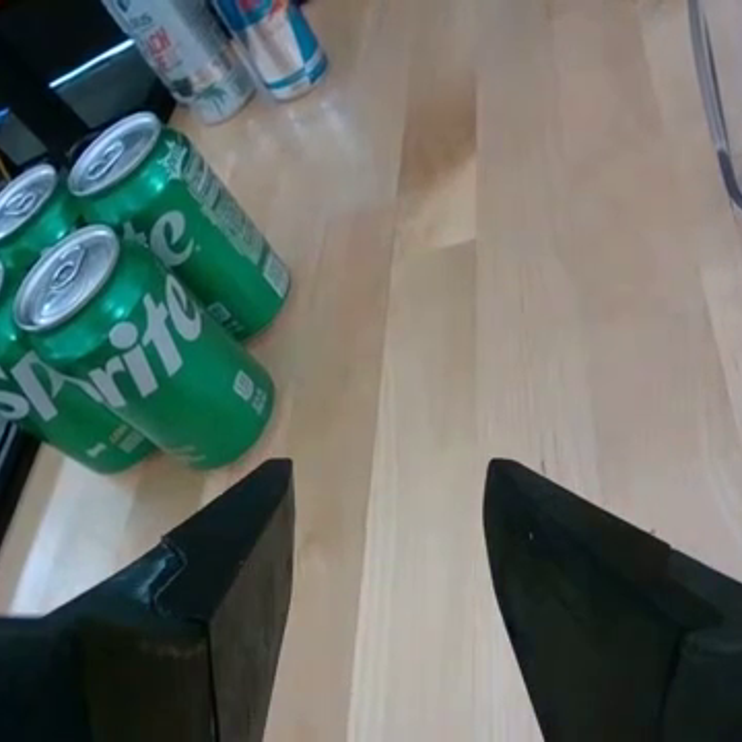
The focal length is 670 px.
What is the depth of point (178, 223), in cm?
31.8
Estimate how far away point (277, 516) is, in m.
0.086
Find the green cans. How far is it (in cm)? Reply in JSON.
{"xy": [110, 289], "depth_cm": 26.3}
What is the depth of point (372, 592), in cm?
26.3
